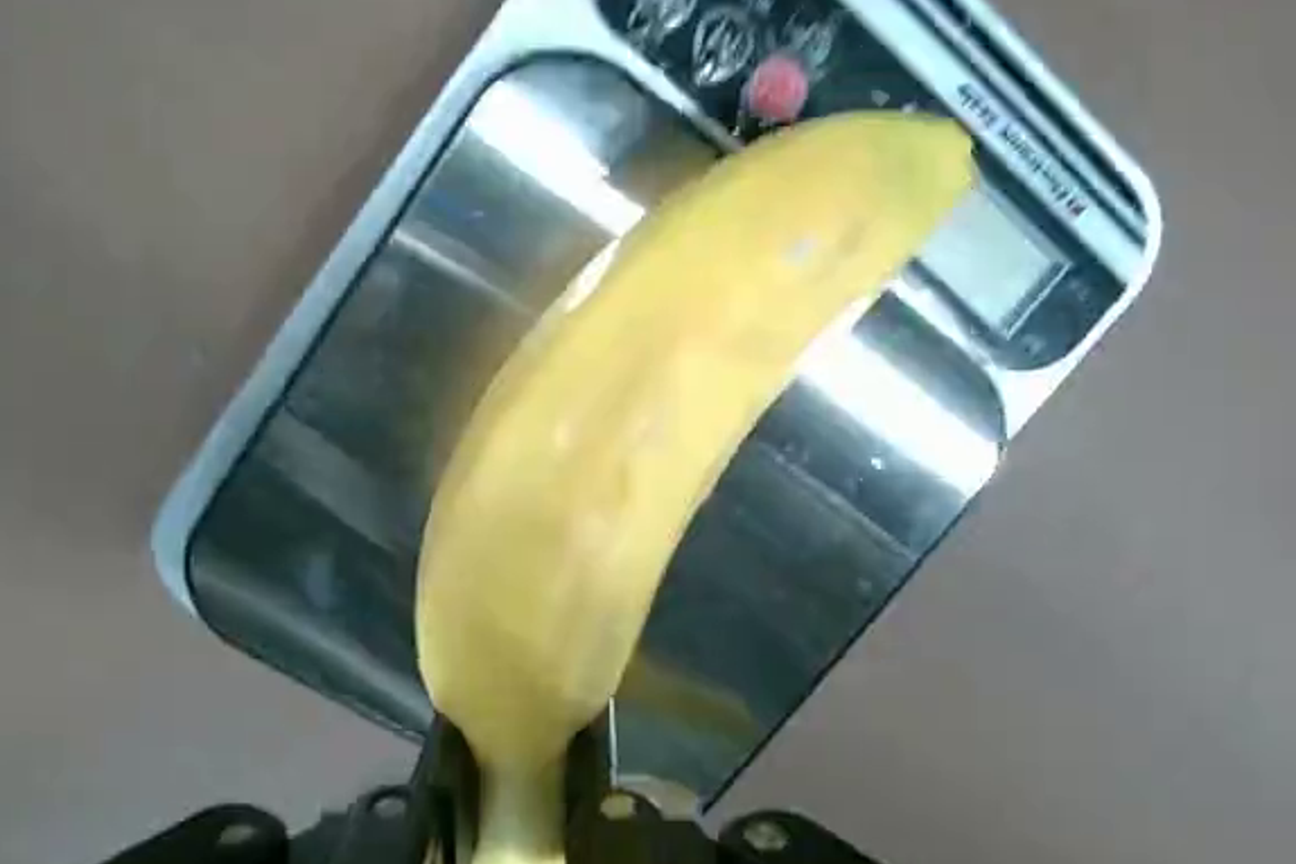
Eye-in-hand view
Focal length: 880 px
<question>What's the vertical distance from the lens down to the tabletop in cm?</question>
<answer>20.0 cm</answer>
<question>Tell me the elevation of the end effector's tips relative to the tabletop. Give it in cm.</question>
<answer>6.7 cm</answer>
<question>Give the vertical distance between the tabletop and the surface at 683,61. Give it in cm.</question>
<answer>1.9 cm</answer>
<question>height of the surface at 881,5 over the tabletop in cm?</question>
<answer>1.7 cm</answer>
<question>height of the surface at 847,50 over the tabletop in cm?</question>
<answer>1.8 cm</answer>
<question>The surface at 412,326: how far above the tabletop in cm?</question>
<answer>2.3 cm</answer>
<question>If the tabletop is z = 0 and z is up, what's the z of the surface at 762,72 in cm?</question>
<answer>1.8 cm</answer>
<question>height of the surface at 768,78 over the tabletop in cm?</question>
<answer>1.8 cm</answer>
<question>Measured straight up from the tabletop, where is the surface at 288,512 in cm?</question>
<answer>2.2 cm</answer>
